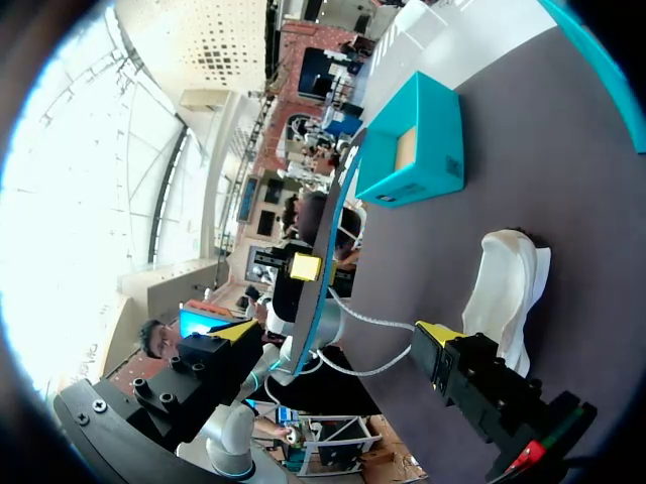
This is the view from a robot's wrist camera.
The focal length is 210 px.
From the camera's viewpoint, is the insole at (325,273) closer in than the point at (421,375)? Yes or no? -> yes
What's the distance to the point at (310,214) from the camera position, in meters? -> 2.1 m
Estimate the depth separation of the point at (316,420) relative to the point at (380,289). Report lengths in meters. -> 0.9 m
